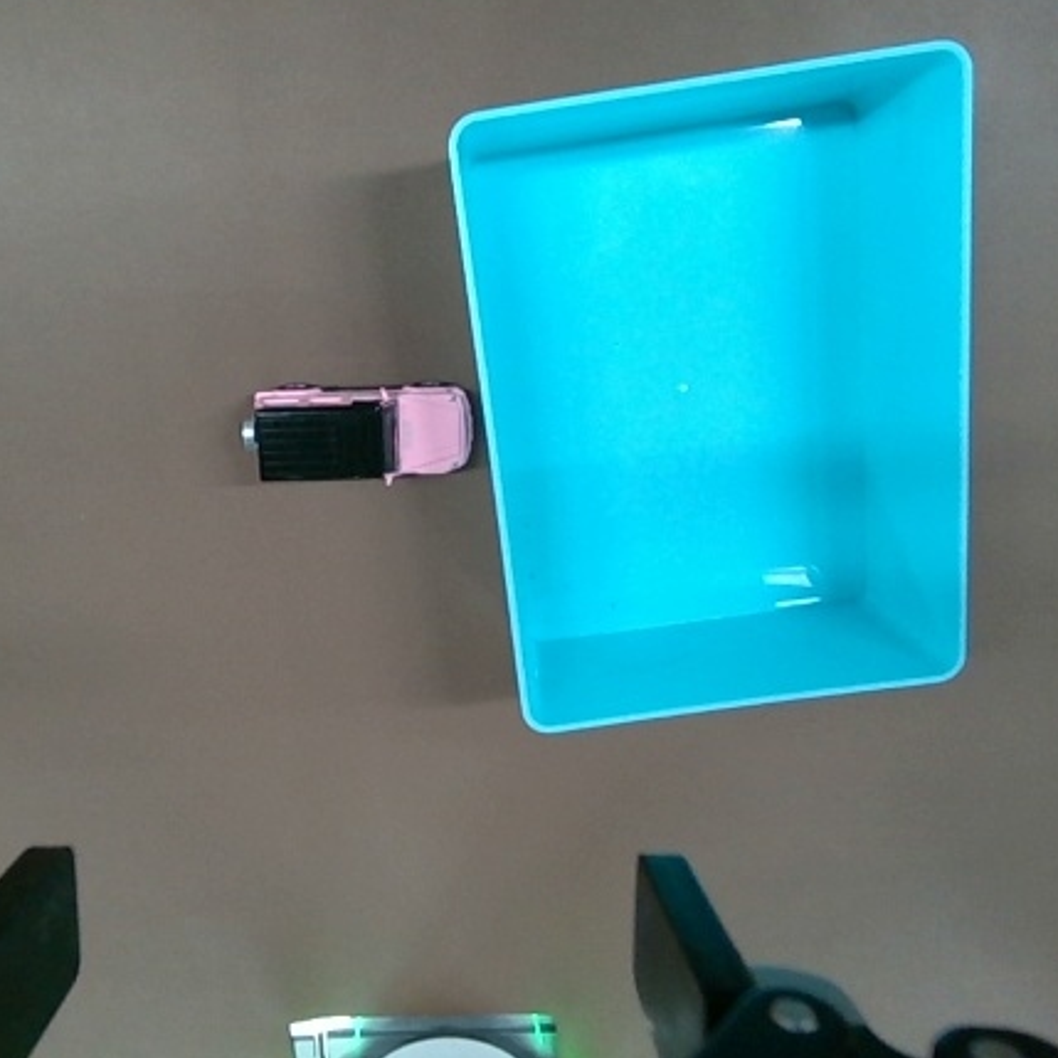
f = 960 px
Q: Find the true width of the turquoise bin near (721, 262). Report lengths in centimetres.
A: Around 25.5 cm, I'd say.
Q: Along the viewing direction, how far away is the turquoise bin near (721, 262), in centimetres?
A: The depth is 54.7 cm.
